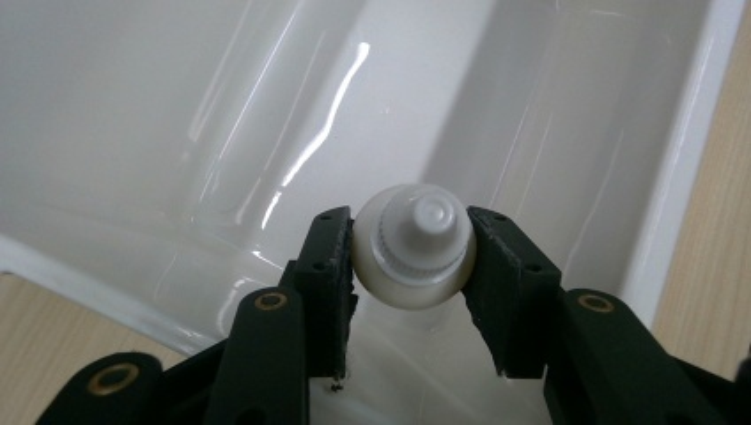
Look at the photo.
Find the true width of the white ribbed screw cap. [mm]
21 mm.
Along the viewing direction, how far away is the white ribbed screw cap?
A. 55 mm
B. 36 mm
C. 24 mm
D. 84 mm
D. 84 mm
